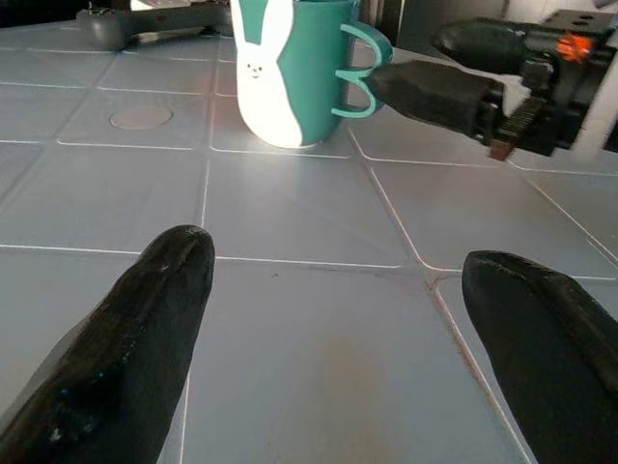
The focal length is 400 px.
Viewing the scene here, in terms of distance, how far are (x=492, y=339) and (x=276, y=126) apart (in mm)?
212

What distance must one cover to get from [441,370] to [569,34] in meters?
0.157

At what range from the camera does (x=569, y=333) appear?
0.211 ft

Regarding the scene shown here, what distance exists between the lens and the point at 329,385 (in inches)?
5.63

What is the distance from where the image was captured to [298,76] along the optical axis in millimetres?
236

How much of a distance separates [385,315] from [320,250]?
4.9 cm

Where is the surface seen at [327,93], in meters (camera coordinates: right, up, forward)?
(0.011, 0.089, 0.248)

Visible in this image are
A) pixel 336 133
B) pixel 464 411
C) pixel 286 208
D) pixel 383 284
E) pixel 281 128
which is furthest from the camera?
pixel 336 133

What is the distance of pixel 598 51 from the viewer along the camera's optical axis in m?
0.162

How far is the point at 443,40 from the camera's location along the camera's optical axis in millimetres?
230

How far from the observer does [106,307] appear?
0.218 feet

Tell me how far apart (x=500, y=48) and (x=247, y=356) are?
0.202 metres

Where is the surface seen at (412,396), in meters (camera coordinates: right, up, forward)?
(0.037, -0.059, 0.141)

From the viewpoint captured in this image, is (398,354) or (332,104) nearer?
(398,354)

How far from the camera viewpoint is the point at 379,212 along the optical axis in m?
0.228

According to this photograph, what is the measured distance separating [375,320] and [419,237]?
65 mm

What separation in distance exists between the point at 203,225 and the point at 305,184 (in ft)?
0.233

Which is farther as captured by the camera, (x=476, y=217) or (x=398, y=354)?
(x=476, y=217)

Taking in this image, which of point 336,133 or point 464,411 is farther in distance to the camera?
point 336,133

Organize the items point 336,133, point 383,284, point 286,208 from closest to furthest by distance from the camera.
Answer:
point 383,284 → point 286,208 → point 336,133

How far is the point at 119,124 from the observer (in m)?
0.303

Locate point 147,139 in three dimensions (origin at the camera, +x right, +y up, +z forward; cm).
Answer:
(-11.9, 6.8, 28.4)

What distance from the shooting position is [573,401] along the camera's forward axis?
0.205ft
